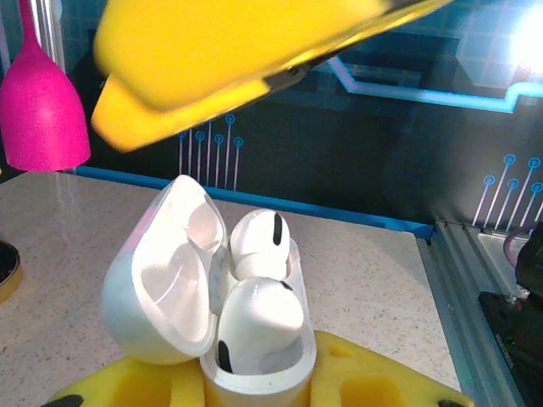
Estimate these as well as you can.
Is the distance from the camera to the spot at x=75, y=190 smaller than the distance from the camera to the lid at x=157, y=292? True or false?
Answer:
False.
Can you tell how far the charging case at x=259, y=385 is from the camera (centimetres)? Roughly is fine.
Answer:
6 centimetres.
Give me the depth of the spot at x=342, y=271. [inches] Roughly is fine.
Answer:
21 inches.
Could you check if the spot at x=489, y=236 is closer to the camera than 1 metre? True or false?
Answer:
True.
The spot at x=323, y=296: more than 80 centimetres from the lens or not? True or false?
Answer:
False.
